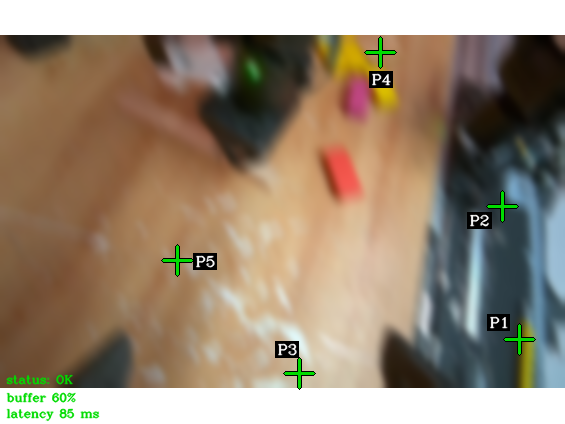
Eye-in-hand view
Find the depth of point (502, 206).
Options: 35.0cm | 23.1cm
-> 35.0cm
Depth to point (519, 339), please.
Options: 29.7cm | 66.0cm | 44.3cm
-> 29.7cm
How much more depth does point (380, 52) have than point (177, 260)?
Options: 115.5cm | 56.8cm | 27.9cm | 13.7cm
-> 13.7cm
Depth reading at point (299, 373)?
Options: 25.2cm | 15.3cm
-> 25.2cm
